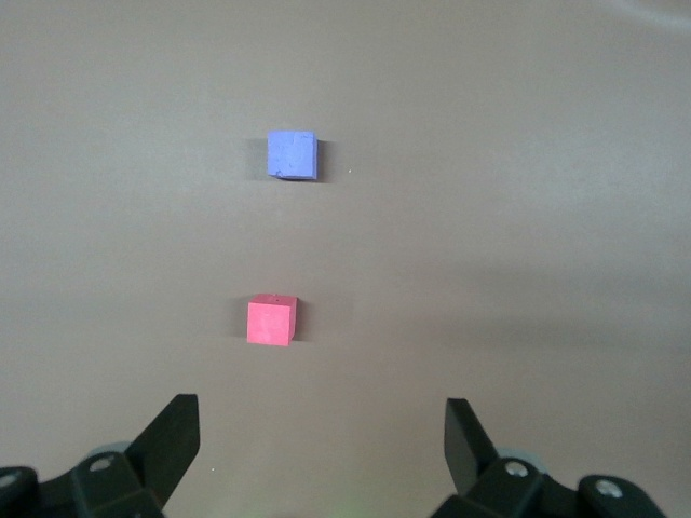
(1) Does the pinkish-red cube at (271, 319) appear on the left or right relative to the tool tip?
Solution: left
(2) How far does the TCP still need to travel forward to reach the level of the pinkish-red cube at (271, 319)?
Solution: about 421 mm
